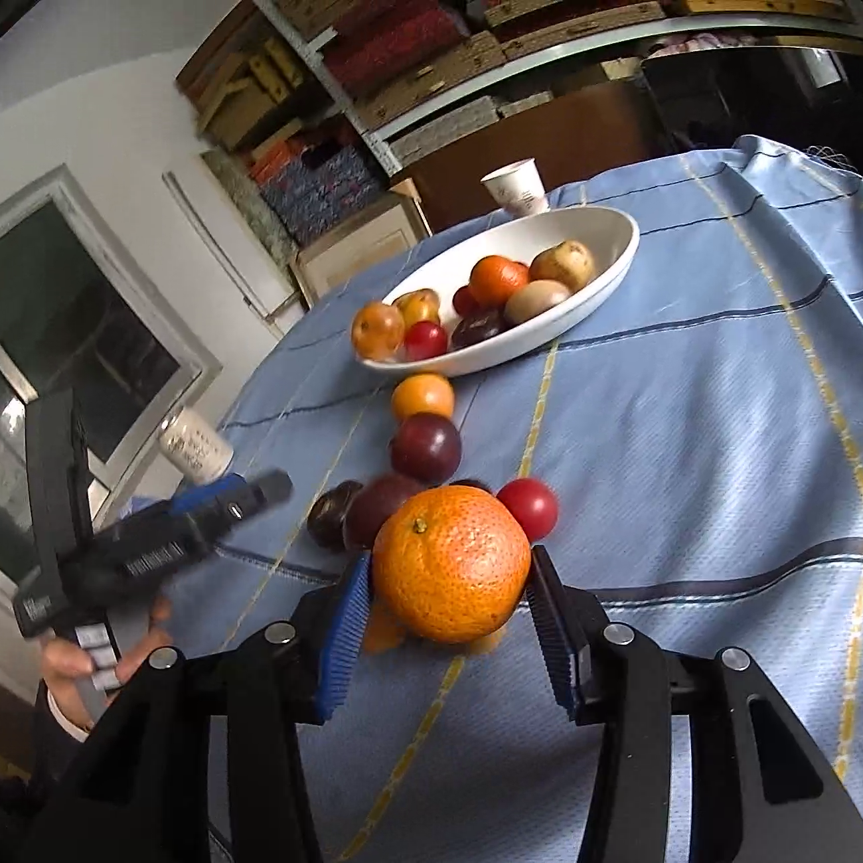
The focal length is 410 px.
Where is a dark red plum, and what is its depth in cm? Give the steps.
Location: (426, 447)
Opposite edges: (395, 434), (460, 460)
Apparent size = √((460 - 395)² + (460 - 434)²) = 70 px
Actual size ≈ 3.7 cm
Distance from the camera = focal length · actual size / apparent size = 410 · 3.7 / 70 = 21.7 cm
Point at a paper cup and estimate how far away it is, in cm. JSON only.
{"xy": [517, 186], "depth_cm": 42.3}
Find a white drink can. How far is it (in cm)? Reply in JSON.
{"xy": [197, 445], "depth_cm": 39.4}
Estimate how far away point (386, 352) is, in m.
0.30
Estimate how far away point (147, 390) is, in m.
1.19
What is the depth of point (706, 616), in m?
0.11
